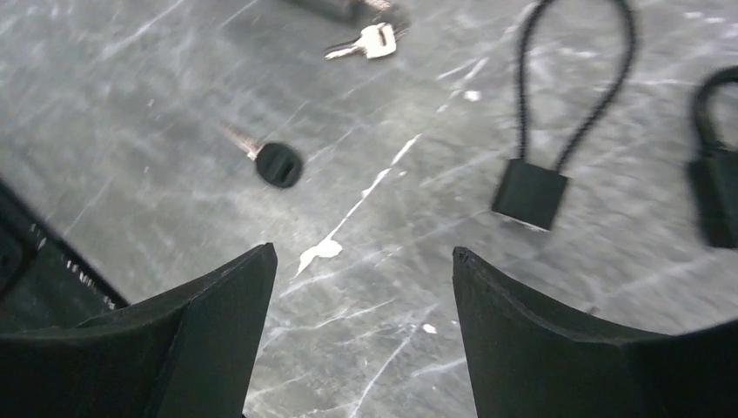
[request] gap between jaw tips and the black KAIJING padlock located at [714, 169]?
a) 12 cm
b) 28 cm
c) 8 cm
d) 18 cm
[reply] d) 18 cm
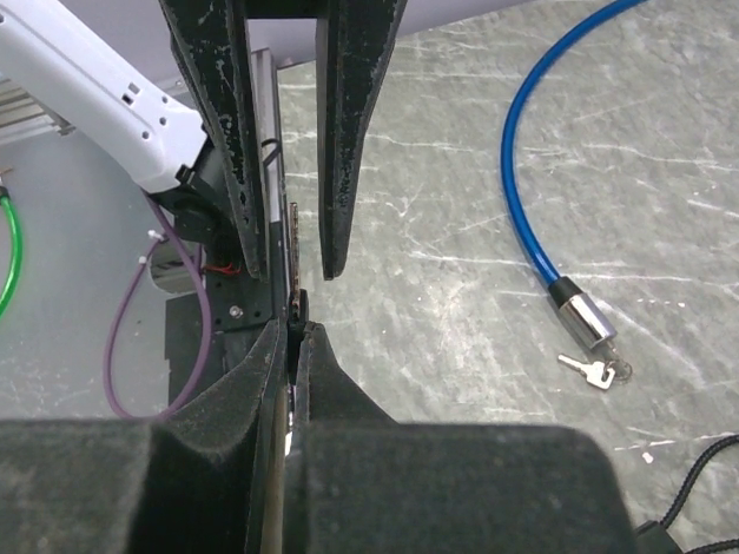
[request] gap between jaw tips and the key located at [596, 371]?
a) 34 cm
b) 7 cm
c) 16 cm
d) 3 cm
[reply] a) 34 cm
